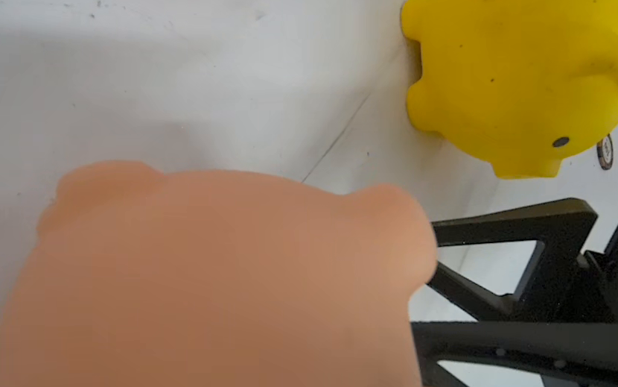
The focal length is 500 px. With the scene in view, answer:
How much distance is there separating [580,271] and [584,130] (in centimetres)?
7.7

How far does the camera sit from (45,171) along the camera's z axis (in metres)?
0.148

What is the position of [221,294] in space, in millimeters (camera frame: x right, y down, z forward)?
(-16, 17, 87)

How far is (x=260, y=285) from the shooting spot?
9.0cm

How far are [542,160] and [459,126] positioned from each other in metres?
0.043

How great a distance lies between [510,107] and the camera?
0.252m

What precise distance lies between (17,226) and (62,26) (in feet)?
0.203

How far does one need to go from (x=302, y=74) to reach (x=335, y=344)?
16.3 centimetres

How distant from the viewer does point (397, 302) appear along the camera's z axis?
0.105 meters

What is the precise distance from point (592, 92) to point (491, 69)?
0.044 m

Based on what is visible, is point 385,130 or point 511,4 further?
point 385,130

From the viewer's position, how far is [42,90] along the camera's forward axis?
5.89 inches

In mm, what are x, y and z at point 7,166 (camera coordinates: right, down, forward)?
(-91, -7, 140)

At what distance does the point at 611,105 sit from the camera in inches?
9.87

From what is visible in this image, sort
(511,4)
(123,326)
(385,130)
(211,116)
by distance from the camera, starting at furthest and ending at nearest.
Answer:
1. (385,130)
2. (511,4)
3. (211,116)
4. (123,326)

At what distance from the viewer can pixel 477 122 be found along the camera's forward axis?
26.5cm

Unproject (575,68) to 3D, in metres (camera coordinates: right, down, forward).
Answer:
(0.116, -0.051, 0.239)

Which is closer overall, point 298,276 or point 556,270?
point 298,276

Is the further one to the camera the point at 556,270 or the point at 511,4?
the point at 511,4

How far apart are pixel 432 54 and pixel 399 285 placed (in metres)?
0.201

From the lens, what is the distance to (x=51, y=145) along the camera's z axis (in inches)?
5.91

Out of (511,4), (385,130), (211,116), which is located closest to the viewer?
(211,116)

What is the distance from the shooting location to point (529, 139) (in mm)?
259
